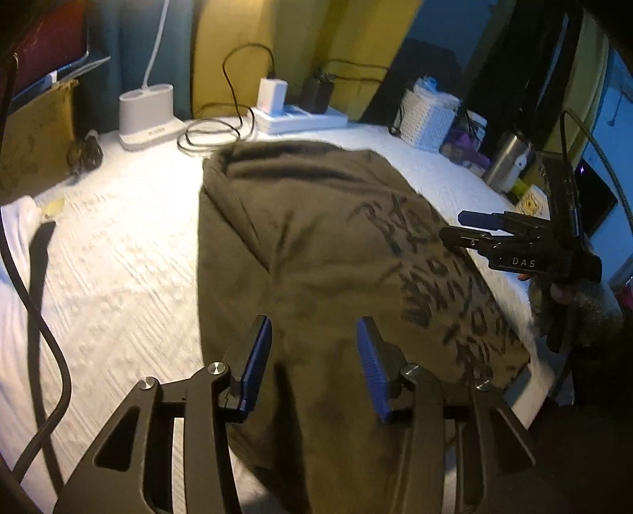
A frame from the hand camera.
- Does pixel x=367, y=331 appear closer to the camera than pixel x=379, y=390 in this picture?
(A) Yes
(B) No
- B
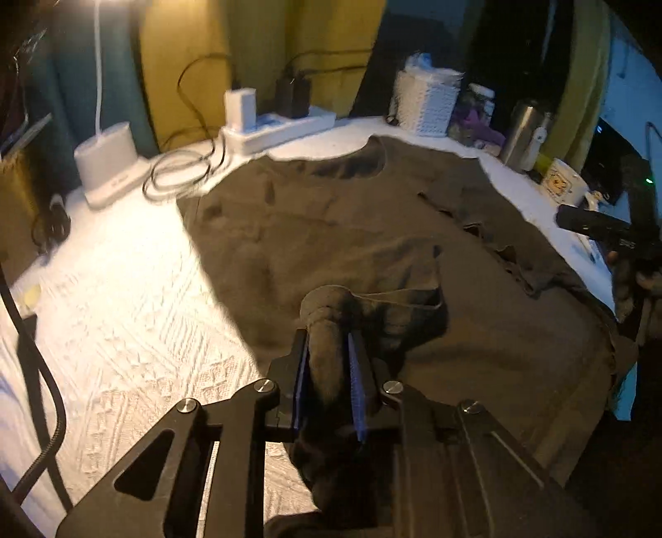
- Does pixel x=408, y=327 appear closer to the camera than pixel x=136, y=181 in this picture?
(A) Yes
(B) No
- A
